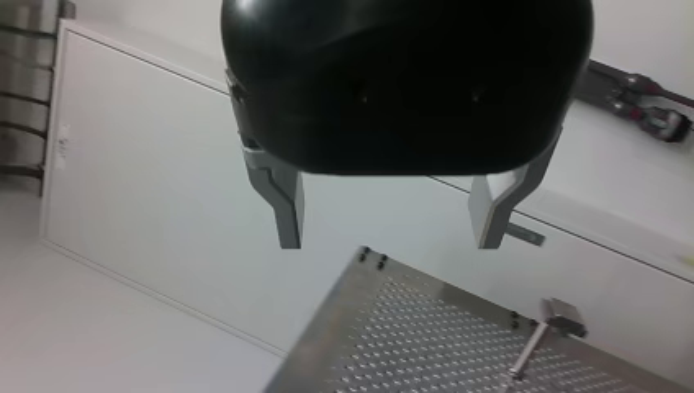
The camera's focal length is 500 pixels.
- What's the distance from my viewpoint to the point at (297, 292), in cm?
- Around 139.0 centimetres.
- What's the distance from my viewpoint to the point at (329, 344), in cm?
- Around 54.4 centimetres.
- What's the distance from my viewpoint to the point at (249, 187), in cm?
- Around 131.9 centimetres.
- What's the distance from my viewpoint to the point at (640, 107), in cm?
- Around 120.8 centimetres.
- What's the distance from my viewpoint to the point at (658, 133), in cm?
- Around 120.2 centimetres.
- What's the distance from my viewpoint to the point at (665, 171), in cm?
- Around 127.4 centimetres.
